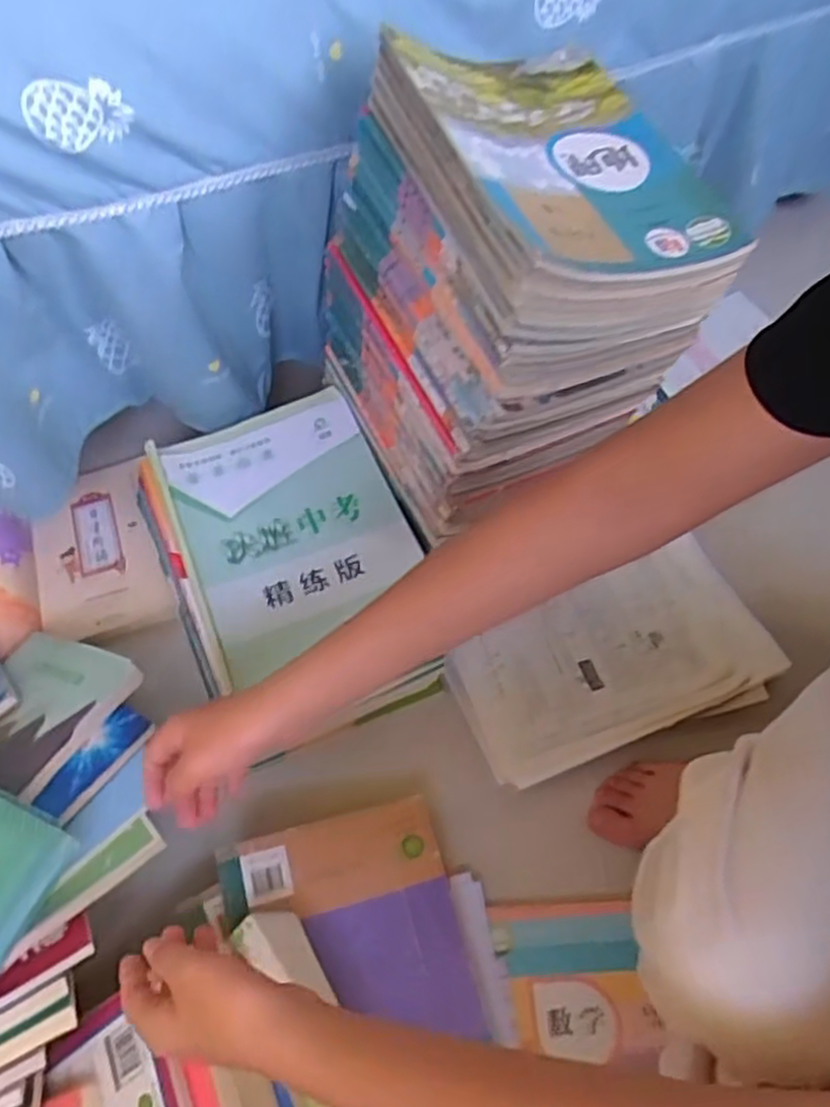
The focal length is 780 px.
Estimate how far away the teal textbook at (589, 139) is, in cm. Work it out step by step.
Edges: (385, 34), (746, 252)
Real size ≈ 29.9 cm
Size in pixels = √((746 − 385)² + (252 − 34)²) = 422 px
Depth = focal length × real size / size in pixels = 780 × 29.9 / 422 = 55.3 cm
